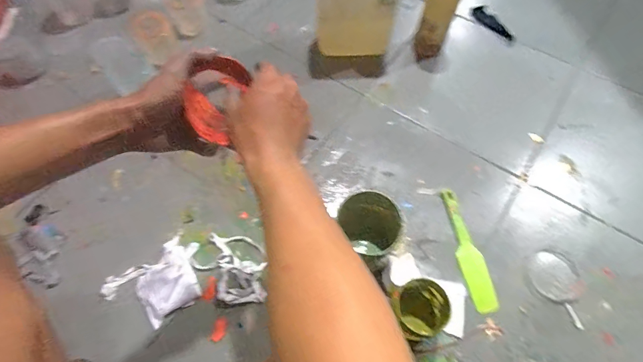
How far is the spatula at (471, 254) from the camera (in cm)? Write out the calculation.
Edges: (443, 189), (490, 313)
Real size ≈ 26.2 cm
Size in the image = √((490 - 443)² + (313 - 189)²) = 133 px
Focal length ≈ 370 px
Distance = focal length × real size / size in the image = 370 × 26.2 / 133 = 72.9 cm
